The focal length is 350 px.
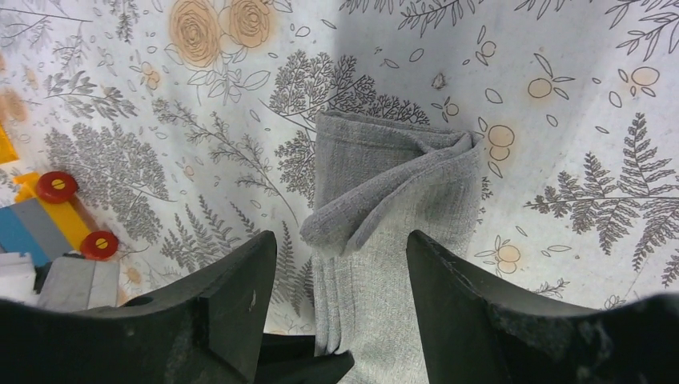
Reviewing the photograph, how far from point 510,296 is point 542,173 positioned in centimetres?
9.5

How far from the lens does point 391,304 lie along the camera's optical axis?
194 millimetres

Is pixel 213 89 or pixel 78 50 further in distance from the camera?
pixel 78 50

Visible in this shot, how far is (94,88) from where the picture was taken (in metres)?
0.26

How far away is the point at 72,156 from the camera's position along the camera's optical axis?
0.30 meters

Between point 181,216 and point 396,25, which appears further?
point 181,216

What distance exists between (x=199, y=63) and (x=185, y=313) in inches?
7.21

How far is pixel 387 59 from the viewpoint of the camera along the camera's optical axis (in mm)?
162

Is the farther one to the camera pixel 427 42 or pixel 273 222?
pixel 273 222

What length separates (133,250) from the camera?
31.8 centimetres

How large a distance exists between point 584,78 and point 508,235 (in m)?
0.08

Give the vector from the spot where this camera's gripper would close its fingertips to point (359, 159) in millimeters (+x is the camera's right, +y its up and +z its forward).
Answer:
(9, 35, 14)

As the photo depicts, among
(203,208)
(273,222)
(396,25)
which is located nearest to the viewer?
(396,25)

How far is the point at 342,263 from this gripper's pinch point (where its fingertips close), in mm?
50

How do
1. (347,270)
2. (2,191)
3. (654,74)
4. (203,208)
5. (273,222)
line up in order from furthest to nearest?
(2,191), (203,208), (273,222), (347,270), (654,74)

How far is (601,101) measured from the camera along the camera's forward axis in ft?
0.44

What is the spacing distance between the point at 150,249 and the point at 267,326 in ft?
0.42

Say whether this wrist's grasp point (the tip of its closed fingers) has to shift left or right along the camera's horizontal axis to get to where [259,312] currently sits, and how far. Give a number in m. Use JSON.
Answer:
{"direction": "left", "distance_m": 0.029}

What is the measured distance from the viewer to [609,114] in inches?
5.29

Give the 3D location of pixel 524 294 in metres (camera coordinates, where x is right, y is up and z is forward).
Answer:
(0.043, -0.023, 0.081)

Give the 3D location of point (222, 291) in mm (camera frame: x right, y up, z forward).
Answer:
(-30, -24, 87)

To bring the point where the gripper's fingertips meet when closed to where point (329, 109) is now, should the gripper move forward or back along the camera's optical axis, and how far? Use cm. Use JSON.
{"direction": "forward", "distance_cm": 3.4}

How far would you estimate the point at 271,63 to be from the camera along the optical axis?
0.19 meters

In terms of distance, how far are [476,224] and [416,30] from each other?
0.315 feet

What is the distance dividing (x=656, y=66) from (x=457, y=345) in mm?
125

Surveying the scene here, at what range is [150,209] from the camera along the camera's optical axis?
0.28 m

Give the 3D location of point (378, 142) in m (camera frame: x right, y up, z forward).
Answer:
(0.016, 0.024, 0.157)
